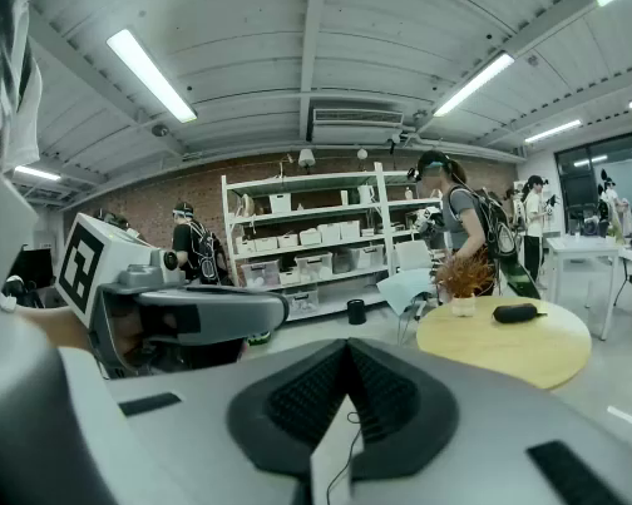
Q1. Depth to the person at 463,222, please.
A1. 0.8 m.

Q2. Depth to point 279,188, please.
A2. 2.4 m.

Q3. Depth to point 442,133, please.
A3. 2.8 m.

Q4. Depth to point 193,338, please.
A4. 0.1 m.

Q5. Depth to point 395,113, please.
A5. 2.0 m.

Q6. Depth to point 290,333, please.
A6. 2.2 m.

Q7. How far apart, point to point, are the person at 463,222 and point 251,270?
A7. 2.1 m.

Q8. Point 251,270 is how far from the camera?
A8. 2.2 m.

